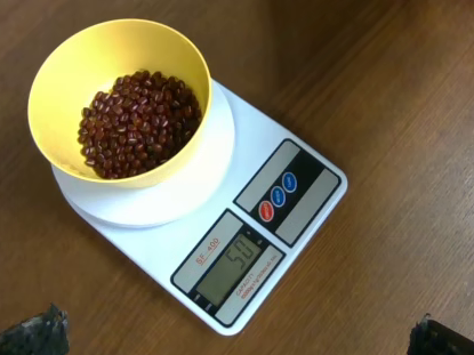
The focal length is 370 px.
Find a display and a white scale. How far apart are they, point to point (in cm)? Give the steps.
Display: pixel (237, 258), depth ≈ 27.2 cm
White scale: pixel (214, 228), depth ≈ 27.4 cm
Gap in the image plane ≈ 2.7 cm
Depth gap = 27.4 - 27.2 = 0.2 cm
Straight-line distance = √(gap in the image plane² + depth gap²) = √(2.7² + 0.2²) = 2.7 cm
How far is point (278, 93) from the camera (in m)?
0.329
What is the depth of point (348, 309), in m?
0.276
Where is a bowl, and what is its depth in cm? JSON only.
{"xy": [118, 47], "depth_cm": 26.6}
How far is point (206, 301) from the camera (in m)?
0.263
